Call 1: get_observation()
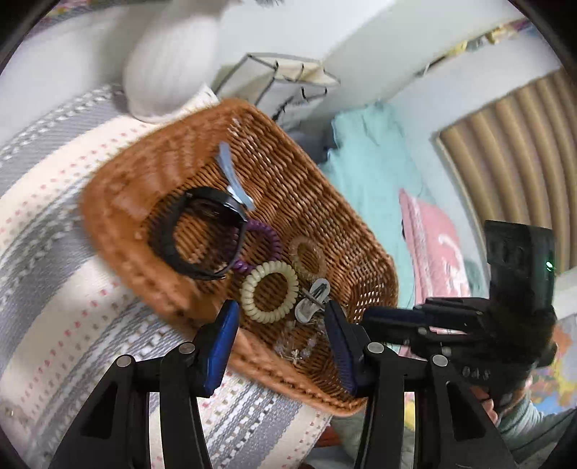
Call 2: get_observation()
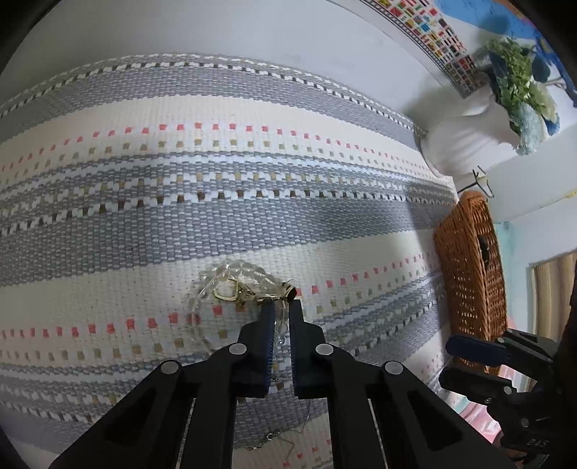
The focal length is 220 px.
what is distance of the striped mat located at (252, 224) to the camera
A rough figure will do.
The striped mat located at (252, 224) sits about 14 cm away.
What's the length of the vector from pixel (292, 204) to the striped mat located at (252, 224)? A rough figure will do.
Approximately 3 cm.
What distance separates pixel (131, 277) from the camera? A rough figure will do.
10 cm, roughly.
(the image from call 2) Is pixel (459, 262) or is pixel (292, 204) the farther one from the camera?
Pixel (459, 262), by depth.
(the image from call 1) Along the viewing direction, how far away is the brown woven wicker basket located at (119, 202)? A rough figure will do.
I'd estimate 12 cm.
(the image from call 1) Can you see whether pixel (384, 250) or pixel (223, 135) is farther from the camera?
Pixel (384, 250), by depth.
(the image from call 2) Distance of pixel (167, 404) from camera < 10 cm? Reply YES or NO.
YES
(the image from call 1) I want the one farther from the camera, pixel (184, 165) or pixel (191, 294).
Pixel (184, 165) is further.
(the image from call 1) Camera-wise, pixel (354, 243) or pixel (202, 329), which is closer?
Pixel (202, 329) is nearer.
